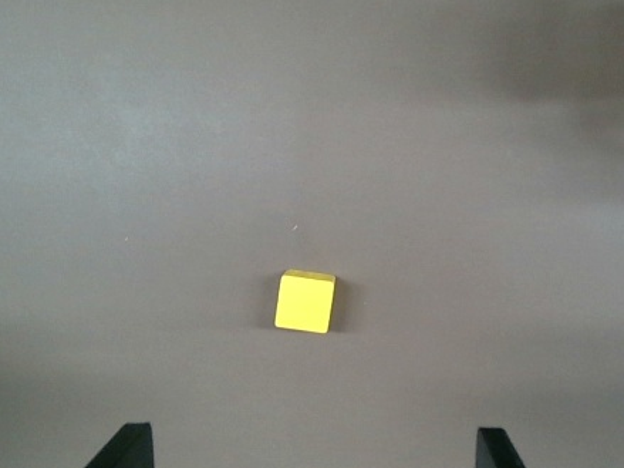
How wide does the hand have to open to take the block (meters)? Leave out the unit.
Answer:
0.050
